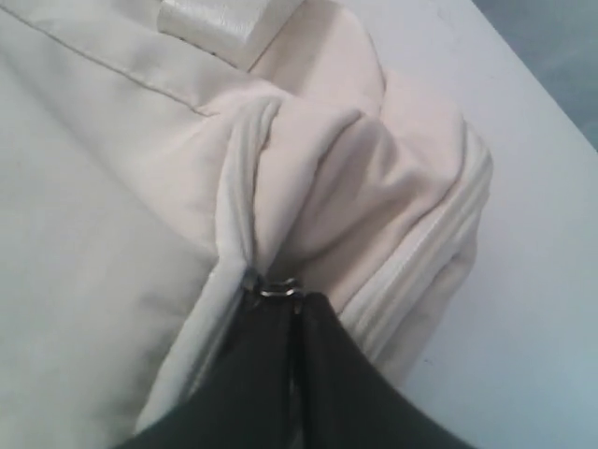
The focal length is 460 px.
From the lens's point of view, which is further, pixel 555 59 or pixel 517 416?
pixel 555 59

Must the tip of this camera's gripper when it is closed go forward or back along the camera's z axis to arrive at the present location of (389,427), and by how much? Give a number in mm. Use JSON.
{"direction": "back", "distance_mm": 56}

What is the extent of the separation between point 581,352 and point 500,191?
0.14 meters

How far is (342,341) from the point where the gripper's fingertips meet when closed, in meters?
0.03

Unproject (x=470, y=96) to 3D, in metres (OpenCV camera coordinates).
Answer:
(0.141, -0.089, 0.378)

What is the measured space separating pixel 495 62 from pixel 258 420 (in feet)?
1.31

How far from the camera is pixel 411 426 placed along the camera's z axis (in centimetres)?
6.5

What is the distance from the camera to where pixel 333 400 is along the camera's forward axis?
2.81 inches

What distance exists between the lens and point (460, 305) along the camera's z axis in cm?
34.0

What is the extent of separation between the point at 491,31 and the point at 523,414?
1.012ft

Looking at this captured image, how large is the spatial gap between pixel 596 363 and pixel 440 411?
0.478 feet

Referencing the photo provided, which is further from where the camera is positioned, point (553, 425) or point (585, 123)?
point (585, 123)

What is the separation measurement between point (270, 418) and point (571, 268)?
384 millimetres

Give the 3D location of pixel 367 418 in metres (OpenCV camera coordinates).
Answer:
(0.010, 0.031, 0.067)

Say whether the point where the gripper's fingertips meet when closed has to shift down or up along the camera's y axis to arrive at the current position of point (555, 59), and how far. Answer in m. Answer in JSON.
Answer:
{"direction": "up", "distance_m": 0.170}

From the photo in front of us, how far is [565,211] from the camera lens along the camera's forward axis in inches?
15.16

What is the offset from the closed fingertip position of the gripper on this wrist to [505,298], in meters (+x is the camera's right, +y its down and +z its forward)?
(0.158, 0.038, 0.232)

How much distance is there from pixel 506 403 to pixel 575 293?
0.354 feet

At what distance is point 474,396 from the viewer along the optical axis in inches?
12.95

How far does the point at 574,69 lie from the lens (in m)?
0.43

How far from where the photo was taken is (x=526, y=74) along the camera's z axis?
1.320 ft

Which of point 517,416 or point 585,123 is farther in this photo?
point 585,123

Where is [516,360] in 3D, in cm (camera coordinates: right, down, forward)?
(16.2, 11.4, 34.5)

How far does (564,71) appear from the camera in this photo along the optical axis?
1.441ft

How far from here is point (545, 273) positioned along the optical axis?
1.205ft
